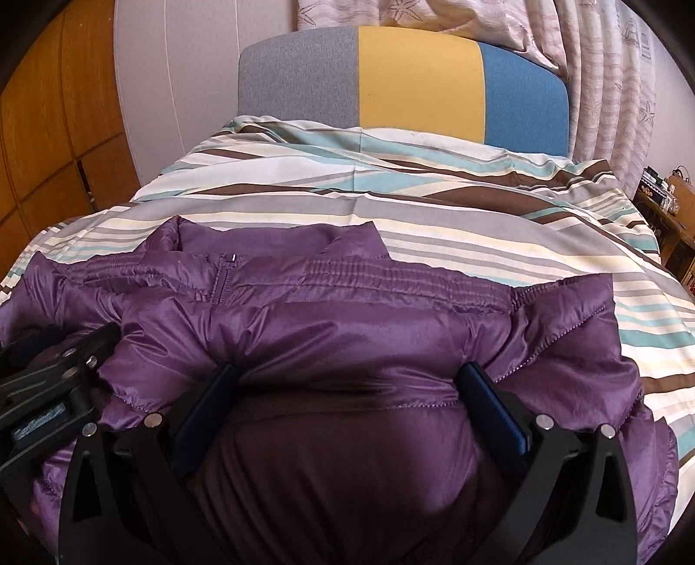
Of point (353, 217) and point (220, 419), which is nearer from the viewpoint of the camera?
point (220, 419)

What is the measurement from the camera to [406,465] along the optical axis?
0.234 ft

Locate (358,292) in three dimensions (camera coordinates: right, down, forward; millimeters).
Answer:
(5, 1, 111)

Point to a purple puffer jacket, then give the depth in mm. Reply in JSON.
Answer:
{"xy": [347, 330], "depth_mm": 96}

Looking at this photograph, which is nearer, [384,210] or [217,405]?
[217,405]

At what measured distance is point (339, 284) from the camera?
0.374 ft

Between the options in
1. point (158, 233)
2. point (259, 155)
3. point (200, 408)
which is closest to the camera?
point (200, 408)

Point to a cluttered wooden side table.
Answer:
(669, 204)

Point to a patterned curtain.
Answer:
(608, 87)

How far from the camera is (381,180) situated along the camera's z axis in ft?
1.08

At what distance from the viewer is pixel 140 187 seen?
1.18 meters

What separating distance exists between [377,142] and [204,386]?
2.260ft

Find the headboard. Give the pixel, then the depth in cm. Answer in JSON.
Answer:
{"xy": [416, 82], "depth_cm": 56.9}

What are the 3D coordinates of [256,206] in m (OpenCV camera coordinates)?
(-0.094, -0.088, 0.259)

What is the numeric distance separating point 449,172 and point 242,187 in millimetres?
512

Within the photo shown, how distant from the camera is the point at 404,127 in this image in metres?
0.65

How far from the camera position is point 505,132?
61.3 centimetres

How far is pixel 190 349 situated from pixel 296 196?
21.5 centimetres

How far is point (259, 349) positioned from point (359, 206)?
0.19 metres

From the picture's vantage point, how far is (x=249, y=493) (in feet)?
0.21

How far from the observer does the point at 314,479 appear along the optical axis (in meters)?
0.07
